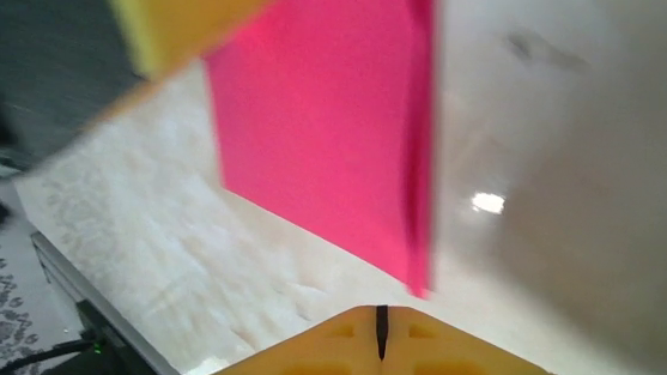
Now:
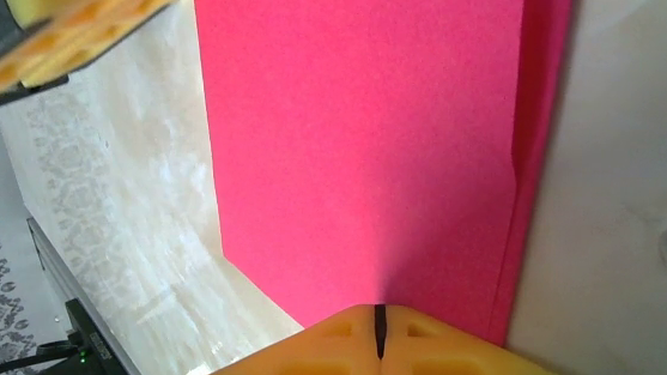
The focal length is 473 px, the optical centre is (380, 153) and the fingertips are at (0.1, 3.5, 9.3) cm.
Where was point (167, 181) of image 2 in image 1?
[171, 136]
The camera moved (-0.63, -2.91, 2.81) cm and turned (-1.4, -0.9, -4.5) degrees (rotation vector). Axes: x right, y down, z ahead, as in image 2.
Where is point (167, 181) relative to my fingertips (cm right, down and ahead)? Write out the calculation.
Same point in image 1: (171, 136)
Lens distortion: small
With the camera's turn undone = (171, 136) rotated by (1.4, 0.9, 4.5) degrees = (182, 109)
Shift in y = 109 - 181 = -72 px
Pixels from centre = 109 - 153 = -44 px
Depth = (focal length · move down - pixels from centre · move ahead) / shift = (473 · (-2.91) - (-44) · 2.81) / (-72) = (-1376.43 - (-123.64)) / (-72) = -1252.79 / (-72) = 17.4 cm
Right of the camera = (x - centre x) · depth / focal length = (167 - 380) · 17.4 / 473 = -7.8 cm
Down from the camera = (y - centre y) · depth / focal length = (181 - 153) · 17.4 / 473 = 1.0 cm
From the fingertips = (right, down, depth) - fingertips = (-7.8, 1.0, 17.4) - (0.1, 3.5, 9.3) = (-7.9, -2.5, 8.1) cm
Between the fingers? no
